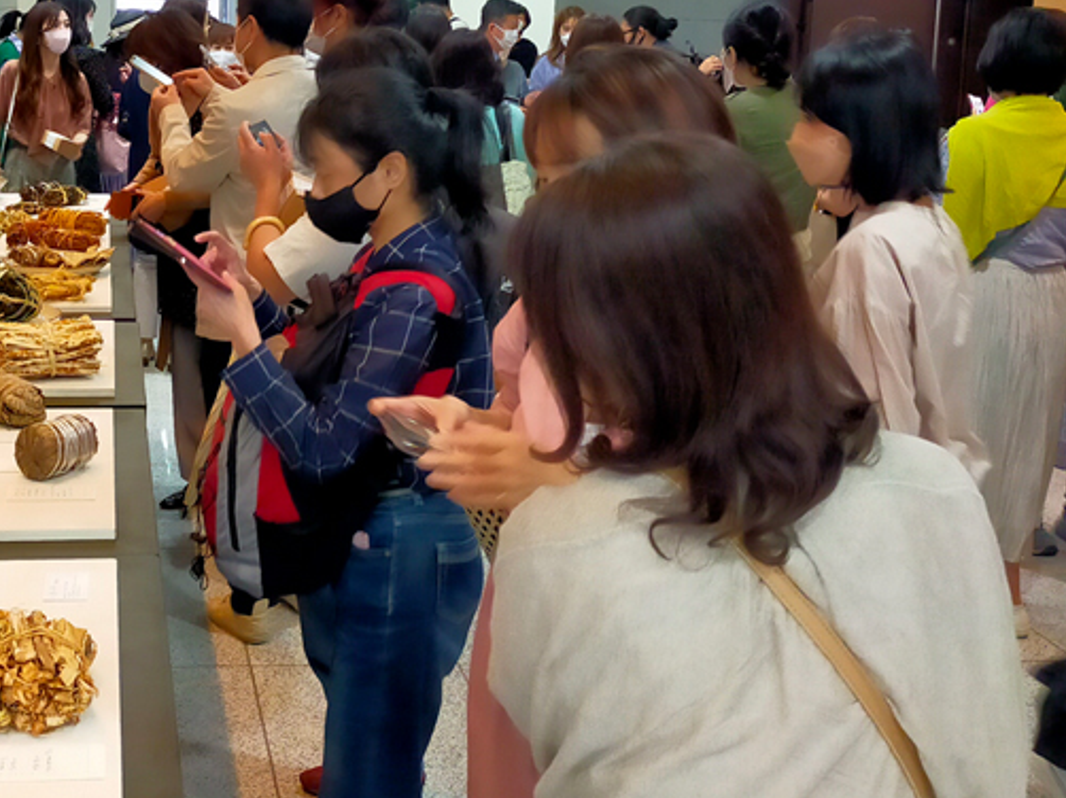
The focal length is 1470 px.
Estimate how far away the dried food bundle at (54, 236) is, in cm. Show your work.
Edges: (6, 237), (104, 233)
Physical span ~ 28.4 cm
Apparent span = sqrt((104 - 6)**2 + (237 - 233)**2) = 98 px
Depth = focal length * physical span / apparent span = 1470 * 28.4 / 98 = 426.0 cm
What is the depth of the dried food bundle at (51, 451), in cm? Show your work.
Edges: (15, 459), (96, 434)
Physical span ~ 12.6 cm
Apparent span = sqrt((96 - 15)**2 + (459 - 434)**2) = 85 px
Depth = focal length * physical span / apparent span = 1470 * 12.6 / 85 = 217.9 cm
